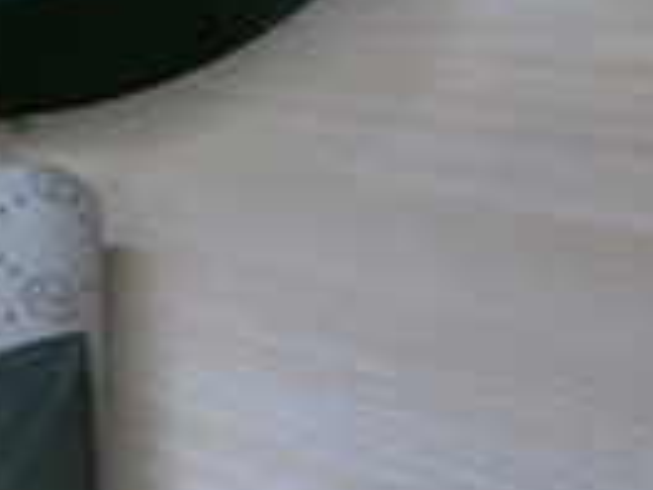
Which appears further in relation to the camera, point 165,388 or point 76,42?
point 76,42

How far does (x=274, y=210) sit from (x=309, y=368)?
34 millimetres

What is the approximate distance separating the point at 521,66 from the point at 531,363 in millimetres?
62

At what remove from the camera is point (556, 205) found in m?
0.18

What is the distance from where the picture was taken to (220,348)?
179mm

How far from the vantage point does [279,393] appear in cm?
17.1

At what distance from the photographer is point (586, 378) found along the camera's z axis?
0.16 m

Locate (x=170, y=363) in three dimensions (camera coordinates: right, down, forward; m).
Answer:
(-0.026, 0.020, 0.180)

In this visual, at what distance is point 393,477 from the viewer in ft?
0.51

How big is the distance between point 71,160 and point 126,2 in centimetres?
3.3

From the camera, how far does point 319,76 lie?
0.21m

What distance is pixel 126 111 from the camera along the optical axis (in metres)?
0.22

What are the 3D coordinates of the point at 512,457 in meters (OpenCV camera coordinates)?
(0.027, 0.031, 0.153)

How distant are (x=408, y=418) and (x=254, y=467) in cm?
2.5

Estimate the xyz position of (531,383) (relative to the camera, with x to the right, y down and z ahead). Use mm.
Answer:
(31, 21, 159)

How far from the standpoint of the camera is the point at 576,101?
189mm

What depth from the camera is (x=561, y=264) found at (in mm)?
170

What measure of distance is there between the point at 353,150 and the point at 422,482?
0.219ft

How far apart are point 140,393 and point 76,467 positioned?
3.30 inches
